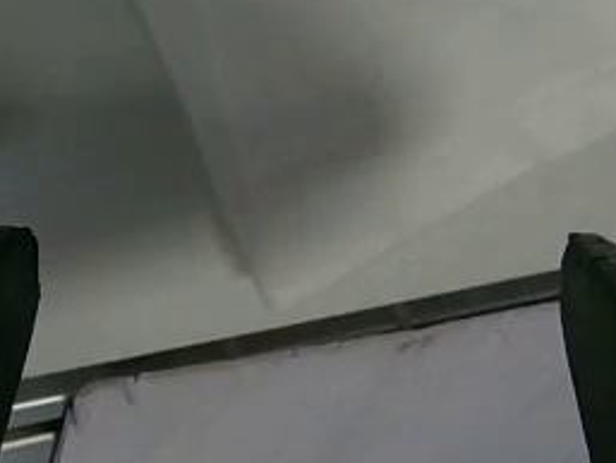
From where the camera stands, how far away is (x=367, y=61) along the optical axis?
166 mm

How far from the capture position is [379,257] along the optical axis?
229mm

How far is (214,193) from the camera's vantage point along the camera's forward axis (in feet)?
0.59

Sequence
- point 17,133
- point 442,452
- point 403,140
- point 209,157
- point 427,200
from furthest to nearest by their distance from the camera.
point 442,452 → point 427,200 → point 403,140 → point 209,157 → point 17,133

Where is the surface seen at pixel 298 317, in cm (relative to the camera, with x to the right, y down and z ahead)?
(-0.2, 2.1, 23.7)

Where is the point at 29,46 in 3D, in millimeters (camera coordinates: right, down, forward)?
(-40, -27, 134)

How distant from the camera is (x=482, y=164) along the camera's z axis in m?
0.21

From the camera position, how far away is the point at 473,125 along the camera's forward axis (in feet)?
0.64

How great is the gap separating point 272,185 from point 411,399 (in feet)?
0.46

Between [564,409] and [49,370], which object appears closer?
[49,370]

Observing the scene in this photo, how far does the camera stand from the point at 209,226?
0.621 ft

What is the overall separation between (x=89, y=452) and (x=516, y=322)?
0.13 m

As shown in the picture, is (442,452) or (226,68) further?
(442,452)

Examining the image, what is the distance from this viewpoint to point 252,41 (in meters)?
0.15

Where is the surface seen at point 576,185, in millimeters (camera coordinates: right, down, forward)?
(69, -12, 240)

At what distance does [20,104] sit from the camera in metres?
0.14

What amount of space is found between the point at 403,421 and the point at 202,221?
15.8cm

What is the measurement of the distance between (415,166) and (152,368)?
0.258 ft

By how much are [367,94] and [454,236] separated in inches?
2.78

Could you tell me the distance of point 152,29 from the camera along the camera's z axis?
0.461ft

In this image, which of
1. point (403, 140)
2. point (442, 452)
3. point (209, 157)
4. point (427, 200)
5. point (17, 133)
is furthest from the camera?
point (442, 452)

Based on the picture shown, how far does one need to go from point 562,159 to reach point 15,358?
0.14 meters

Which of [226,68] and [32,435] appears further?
[32,435]
